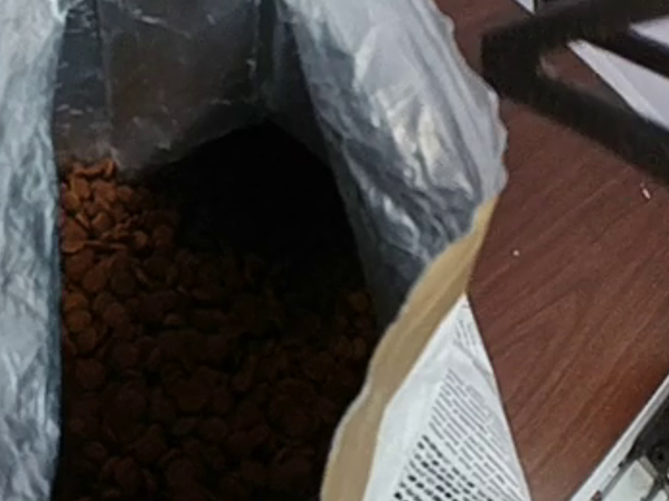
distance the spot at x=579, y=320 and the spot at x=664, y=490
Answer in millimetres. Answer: Estimated: 135 millimetres.
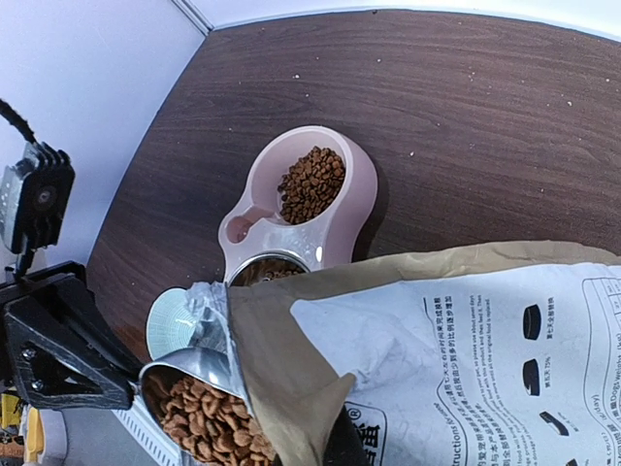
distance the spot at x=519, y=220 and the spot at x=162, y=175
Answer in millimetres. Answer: Estimated: 578 millimetres.
